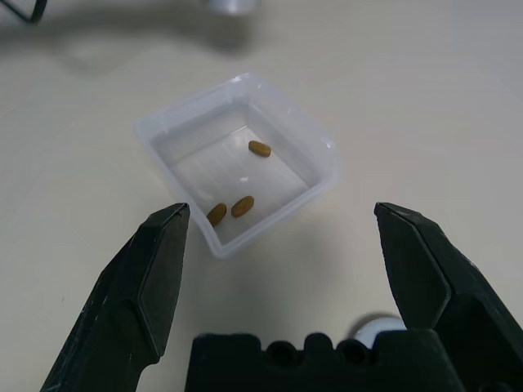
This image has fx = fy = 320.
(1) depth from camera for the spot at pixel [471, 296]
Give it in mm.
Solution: ~74 mm
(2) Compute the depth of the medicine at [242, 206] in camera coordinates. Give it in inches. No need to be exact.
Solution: ~8 in
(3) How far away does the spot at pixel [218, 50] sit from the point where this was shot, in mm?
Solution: ~301 mm
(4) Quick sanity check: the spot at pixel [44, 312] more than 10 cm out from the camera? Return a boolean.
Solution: True
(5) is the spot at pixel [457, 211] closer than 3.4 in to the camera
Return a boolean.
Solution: False
